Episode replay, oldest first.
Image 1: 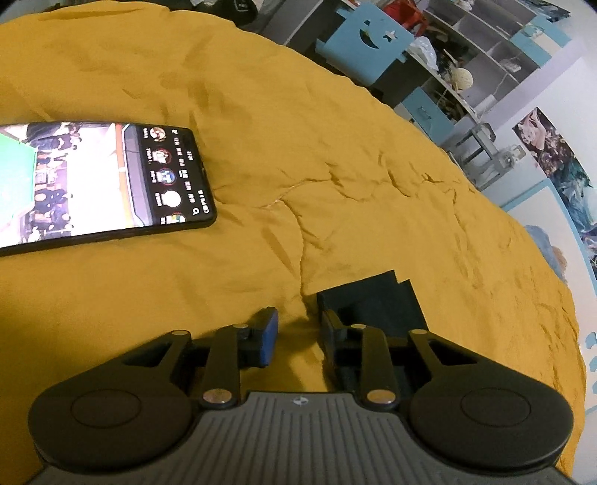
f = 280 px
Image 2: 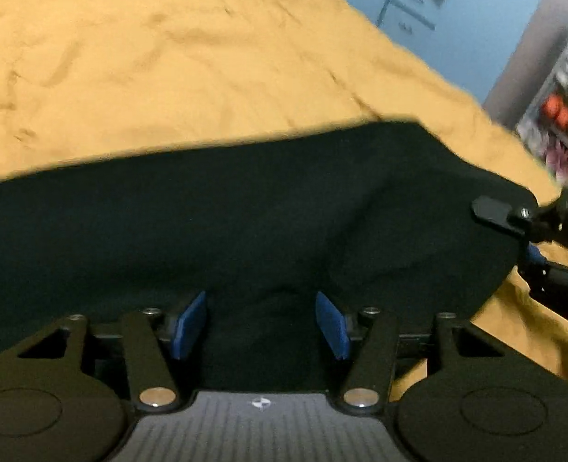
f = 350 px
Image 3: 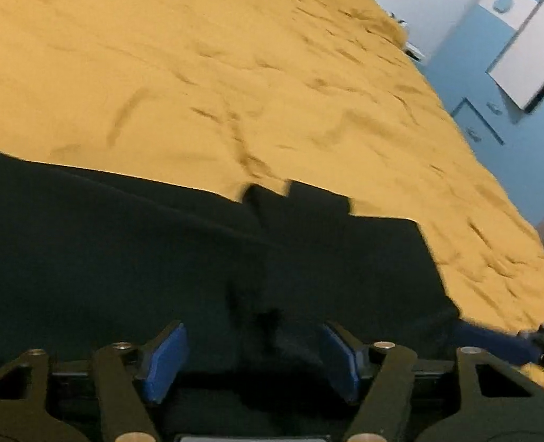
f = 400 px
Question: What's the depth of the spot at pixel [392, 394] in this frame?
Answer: 7.7 centimetres.

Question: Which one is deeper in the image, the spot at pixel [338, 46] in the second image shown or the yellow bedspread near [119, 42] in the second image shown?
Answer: The spot at pixel [338, 46] in the second image shown.

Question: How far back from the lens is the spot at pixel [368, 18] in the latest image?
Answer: 125.8 centimetres.

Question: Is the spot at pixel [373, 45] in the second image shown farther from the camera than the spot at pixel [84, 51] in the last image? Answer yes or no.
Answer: Yes.

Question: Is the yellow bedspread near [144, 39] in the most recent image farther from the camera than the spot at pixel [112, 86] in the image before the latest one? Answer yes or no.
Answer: Yes.

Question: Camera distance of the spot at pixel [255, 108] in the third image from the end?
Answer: 23.5 centimetres.

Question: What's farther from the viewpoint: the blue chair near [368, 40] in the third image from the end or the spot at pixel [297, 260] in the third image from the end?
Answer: The blue chair near [368, 40] in the third image from the end.

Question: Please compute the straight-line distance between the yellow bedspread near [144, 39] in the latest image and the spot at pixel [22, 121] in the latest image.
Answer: 23.1 centimetres.

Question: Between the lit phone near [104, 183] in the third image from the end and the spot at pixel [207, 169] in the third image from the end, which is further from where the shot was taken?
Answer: The spot at pixel [207, 169] in the third image from the end.

